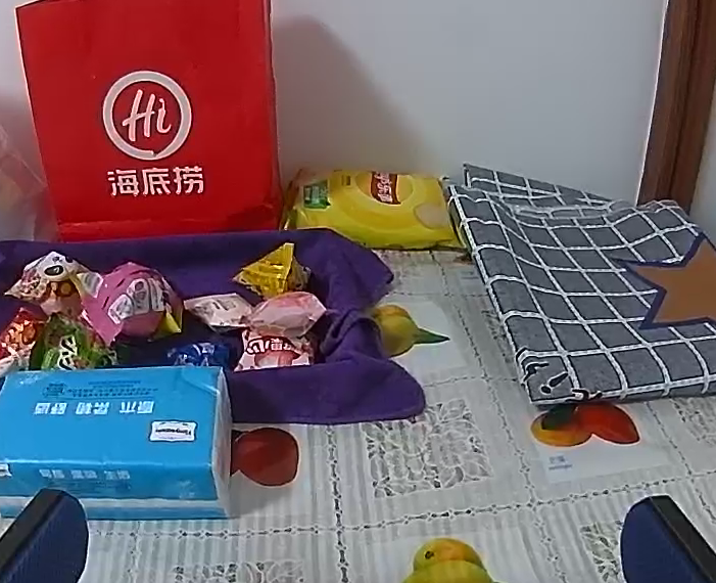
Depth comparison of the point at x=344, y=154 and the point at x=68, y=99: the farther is the point at x=344, y=154.
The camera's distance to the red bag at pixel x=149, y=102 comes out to 52.1 cm.
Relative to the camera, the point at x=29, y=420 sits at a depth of 33.8 cm.
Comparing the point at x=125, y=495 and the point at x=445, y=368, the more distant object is the point at x=445, y=368.
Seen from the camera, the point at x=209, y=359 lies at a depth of 45.3 cm.
